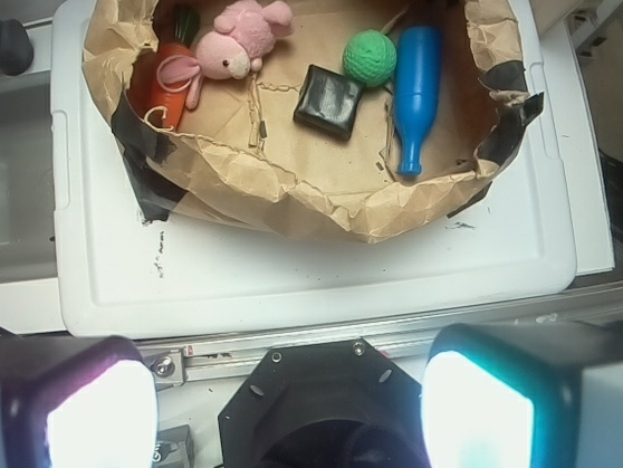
the surface at (x=312, y=18) / the surface at (x=394, y=203) distance (m): 0.208
the surface at (x=573, y=194) vs the surface at (x=394, y=203) nearer: surface at (x=394, y=203)
viewer distance to the surface at (x=420, y=107) (m): 0.273
depth at the surface at (x=355, y=356) (m): 0.265
the surface at (x=312, y=18) z-depth (m): 0.300
measured depth of the surface at (x=305, y=78) (m): 0.298
the surface at (x=390, y=26) z-depth (m): 0.293
